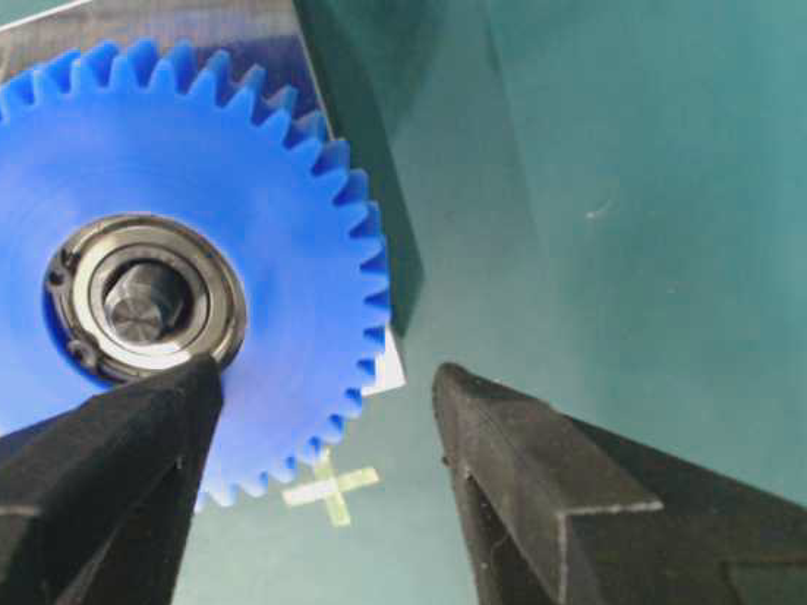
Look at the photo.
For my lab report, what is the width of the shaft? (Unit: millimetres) 14 millimeters
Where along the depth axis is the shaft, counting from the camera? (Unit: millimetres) 161 millimeters
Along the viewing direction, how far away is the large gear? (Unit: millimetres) 161 millimeters
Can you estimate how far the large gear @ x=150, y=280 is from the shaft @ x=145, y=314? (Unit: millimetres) 6 millimeters
